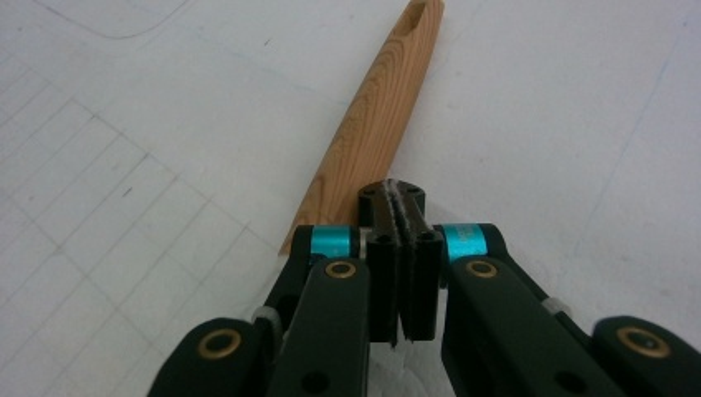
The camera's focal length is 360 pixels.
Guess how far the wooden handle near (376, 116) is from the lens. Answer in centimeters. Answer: 10.1 centimeters
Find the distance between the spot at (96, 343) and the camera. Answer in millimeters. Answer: 119 millimeters
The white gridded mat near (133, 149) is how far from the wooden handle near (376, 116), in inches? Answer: 4.3 inches
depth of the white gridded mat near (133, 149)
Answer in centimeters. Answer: 15.0 centimeters
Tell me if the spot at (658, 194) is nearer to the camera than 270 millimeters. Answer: Yes
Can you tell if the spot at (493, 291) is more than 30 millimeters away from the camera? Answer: Yes
